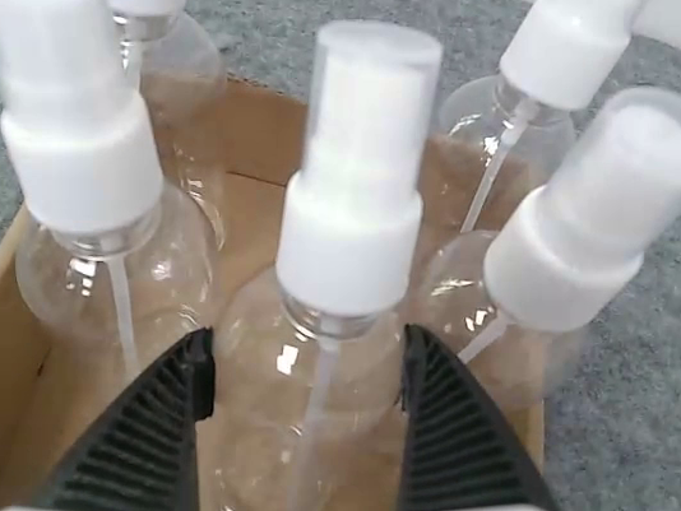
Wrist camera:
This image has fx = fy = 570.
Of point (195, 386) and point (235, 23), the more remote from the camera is point (235, 23).
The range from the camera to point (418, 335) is 13.4 centimeters.
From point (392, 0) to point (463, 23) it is 5.7 centimeters.
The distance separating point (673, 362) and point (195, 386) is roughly 24.5 centimeters.
